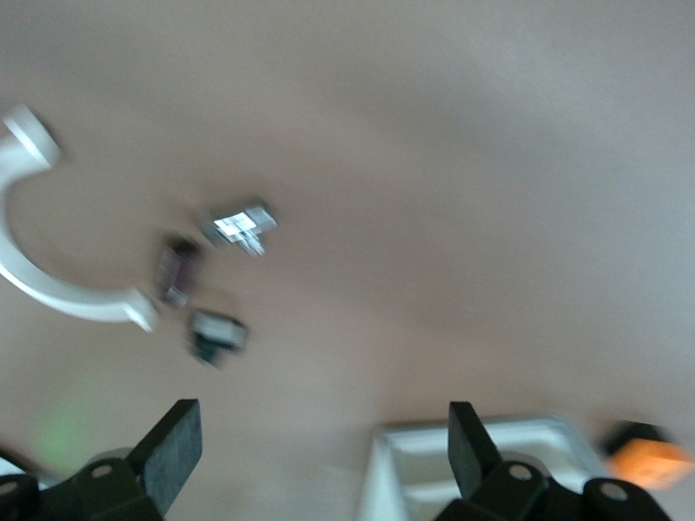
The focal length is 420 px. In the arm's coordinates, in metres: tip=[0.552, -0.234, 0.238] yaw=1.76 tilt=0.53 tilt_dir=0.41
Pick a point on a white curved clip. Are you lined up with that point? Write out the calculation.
White curved clip: at (29, 152)
Going straight down, the gripper lands at: (300, 178)
Error right in the picture ≈ -0.203 m
Error up in the picture ≈ 0.039 m
Picture right, in the arm's axes = (cos(yaw), sin(yaw)) = (cos(1.76), sin(1.76)) = (-0.188, 0.982)
Picture up, in the arm's axes = (-sin(yaw), cos(yaw)) = (-0.982, -0.188)
Move = error right × picture right + error up × picture up = -0.203 × (-0.188, 0.982) + 0.039 × (-0.982, -0.188) = (0.000, -0.207) m
Target = tip + move = (0.552, -0.234) + (0.000, -0.207) = (0.552, -0.441) m
Distance to move = √(0.000² + (-0.207)²) = 0.207 m
Lined up (within 0.02 m)? 0.207 ≥ 0.02, so no
